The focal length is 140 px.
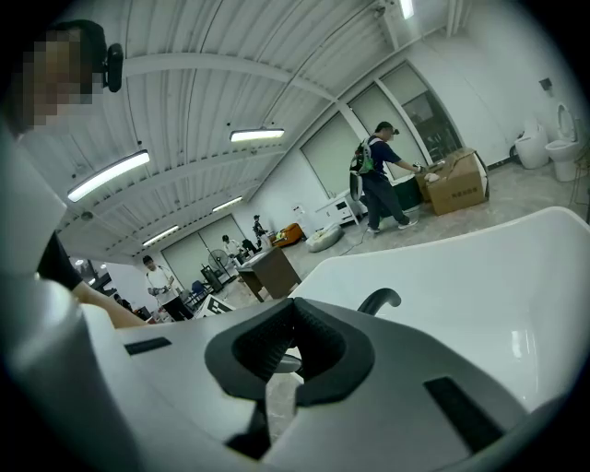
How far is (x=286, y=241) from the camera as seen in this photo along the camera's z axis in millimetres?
4824

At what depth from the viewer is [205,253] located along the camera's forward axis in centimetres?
427.4

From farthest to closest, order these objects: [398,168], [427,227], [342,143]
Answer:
[342,143], [398,168], [427,227]

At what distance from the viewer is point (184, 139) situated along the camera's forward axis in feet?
5.046

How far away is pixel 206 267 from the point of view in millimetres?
4262

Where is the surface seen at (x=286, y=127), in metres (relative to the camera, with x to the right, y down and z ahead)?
(-0.272, -2.466, 2.838)

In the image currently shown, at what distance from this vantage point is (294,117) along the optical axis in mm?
2597

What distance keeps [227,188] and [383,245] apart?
4580 mm

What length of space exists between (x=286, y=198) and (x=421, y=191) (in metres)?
3.831

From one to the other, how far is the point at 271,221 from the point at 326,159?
11.038ft

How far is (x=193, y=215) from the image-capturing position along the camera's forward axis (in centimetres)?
395.1

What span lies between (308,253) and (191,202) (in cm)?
358.0

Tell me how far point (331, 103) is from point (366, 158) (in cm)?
196.8

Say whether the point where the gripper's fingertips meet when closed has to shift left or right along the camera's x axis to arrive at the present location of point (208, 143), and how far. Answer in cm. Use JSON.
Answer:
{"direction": "left", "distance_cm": 156.2}

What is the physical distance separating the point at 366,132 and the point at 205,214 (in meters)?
5.277

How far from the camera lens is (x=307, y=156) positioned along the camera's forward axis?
359.9 cm

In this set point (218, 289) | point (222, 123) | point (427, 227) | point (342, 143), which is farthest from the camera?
point (218, 289)

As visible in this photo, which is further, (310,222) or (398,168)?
(310,222)

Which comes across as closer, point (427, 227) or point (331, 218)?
point (427, 227)

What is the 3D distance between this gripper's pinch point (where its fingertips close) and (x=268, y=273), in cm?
158.1

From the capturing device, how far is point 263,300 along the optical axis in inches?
83.85

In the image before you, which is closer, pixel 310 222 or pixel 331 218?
pixel 331 218

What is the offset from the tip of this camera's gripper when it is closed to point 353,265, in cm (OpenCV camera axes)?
(37.4, 16.9, 76.5)

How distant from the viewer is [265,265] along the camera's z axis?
1.596 meters

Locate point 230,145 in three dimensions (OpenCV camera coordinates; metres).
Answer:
(-1.363, -1.754, 2.386)

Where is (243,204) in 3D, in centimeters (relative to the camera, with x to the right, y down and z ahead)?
(-220.2, -114.9, 543.8)

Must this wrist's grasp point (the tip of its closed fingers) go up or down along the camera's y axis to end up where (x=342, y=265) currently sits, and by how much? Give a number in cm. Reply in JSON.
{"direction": "down", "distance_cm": 18.2}
